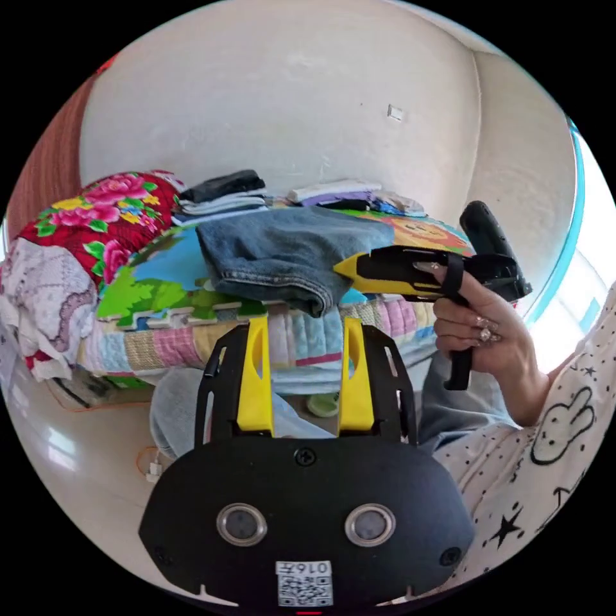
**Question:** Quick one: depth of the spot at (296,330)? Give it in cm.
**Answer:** About 30.3 cm

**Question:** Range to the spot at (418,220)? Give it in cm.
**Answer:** About 88.7 cm

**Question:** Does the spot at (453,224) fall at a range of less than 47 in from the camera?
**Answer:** No

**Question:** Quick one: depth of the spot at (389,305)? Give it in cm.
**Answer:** About 34.2 cm

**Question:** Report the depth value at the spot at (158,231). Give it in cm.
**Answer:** About 48.7 cm

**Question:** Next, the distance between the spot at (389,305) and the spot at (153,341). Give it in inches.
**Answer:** About 17.8 in

